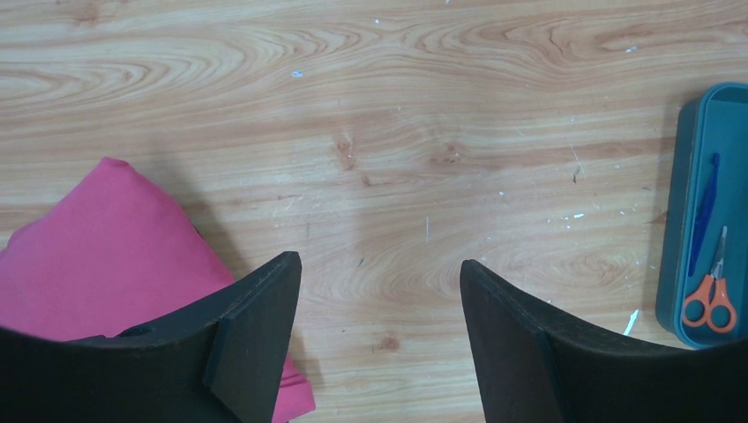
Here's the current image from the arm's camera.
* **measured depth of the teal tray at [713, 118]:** 326 mm.
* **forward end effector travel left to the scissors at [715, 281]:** 89 mm.
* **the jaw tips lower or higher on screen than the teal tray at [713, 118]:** Lower.
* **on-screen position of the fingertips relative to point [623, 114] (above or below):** Below.
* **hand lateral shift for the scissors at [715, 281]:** 289 mm to the right.
